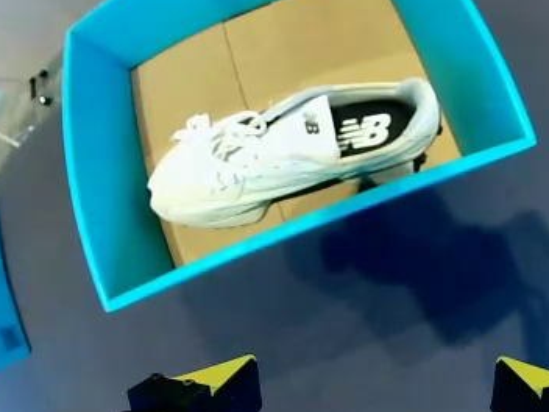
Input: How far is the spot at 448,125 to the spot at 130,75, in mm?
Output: 421
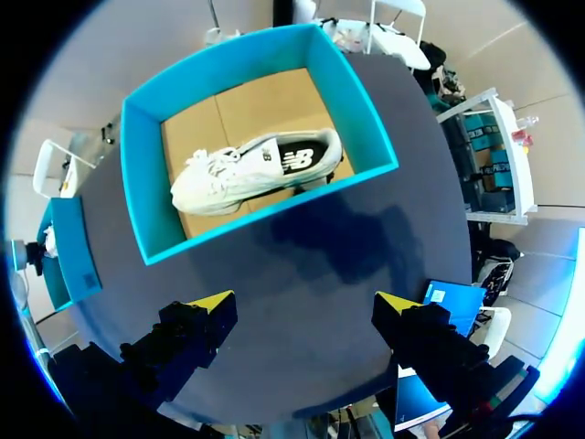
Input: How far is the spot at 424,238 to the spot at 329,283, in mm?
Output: 250
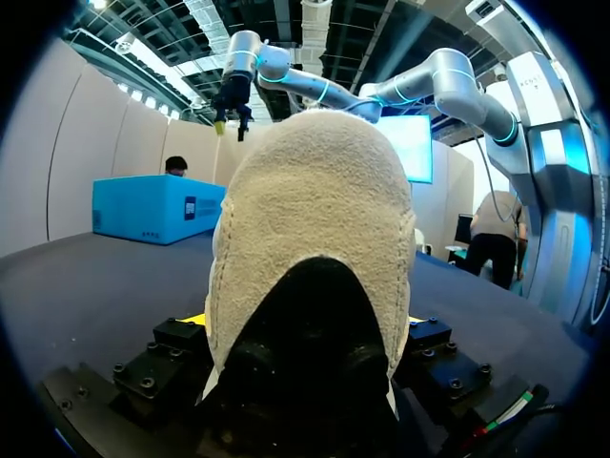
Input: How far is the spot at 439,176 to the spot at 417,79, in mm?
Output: 2176
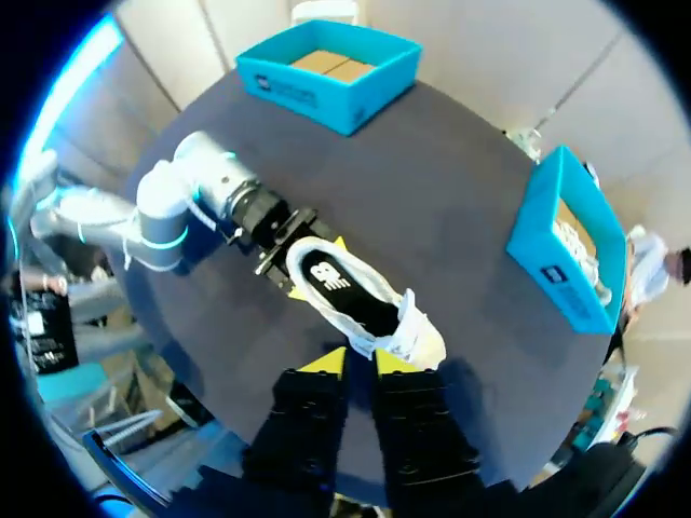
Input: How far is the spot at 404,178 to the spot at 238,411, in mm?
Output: 570
